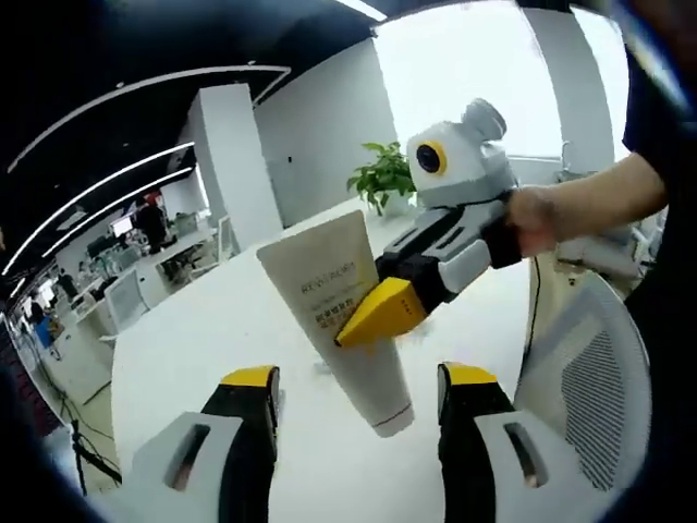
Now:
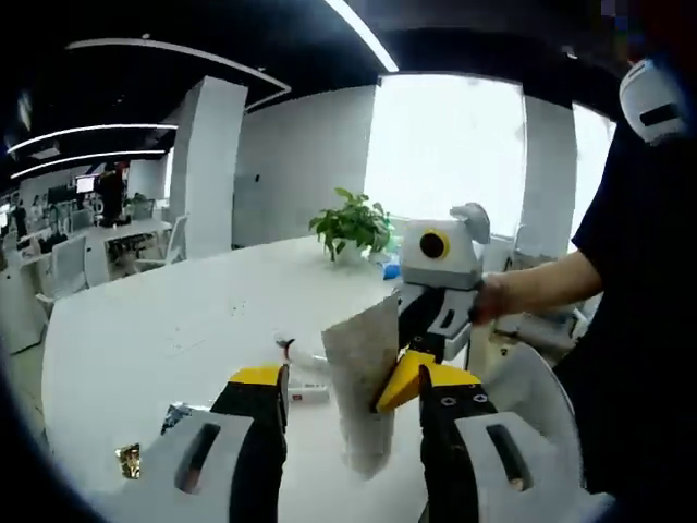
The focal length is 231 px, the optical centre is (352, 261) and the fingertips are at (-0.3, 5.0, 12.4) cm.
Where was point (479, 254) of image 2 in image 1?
[496, 158]
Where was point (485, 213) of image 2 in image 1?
[490, 108]
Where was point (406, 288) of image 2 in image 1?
[426, 215]
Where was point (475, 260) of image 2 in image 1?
[487, 164]
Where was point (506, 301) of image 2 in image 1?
[557, 218]
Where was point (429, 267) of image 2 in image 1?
[436, 184]
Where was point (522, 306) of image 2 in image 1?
[576, 223]
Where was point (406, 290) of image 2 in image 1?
[425, 217]
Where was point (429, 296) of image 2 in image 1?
[447, 218]
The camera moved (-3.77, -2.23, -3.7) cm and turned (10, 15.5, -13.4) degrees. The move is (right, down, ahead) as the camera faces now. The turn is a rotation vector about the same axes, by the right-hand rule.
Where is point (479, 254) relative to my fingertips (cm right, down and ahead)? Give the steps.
Match in image 1: (496, 158)
Lens distortion: too large to triangulate
Depth ~ 18.6 cm
Right of the camera ~ 11.5 cm
Down from the camera ~ -0.6 cm
From the fingertips = (right, down, depth) - fingertips = (11.5, -0.6, 18.6) - (-0.3, 5.0, 12.4) = (11.8, -5.6, 6.2) cm
Is that point where the fingertips would close? no
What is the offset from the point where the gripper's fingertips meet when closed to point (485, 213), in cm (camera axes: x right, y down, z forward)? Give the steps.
Match in image 1: (490, 108)
Lens distortion: too large to triangulate
Depth ~ 19.6 cm
Right of the camera ~ 13.0 cm
Down from the camera ~ -4.7 cm
From the fingertips = (right, down, depth) - fingertips = (13.0, -4.7, 19.6) - (-0.3, 5.0, 12.4) = (13.3, -9.7, 7.2) cm
Is that point where the fingertips would close? no
